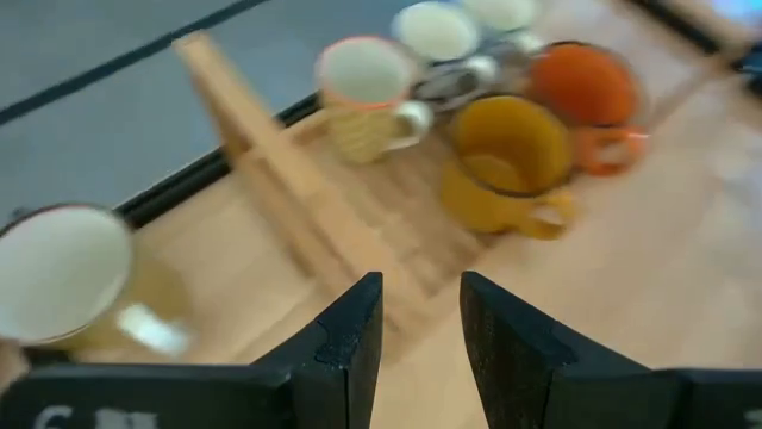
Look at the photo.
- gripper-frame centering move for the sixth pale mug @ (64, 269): Left by 8.6 in, then down by 2.4 in.
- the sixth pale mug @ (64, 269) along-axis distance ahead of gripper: 4.9 in.
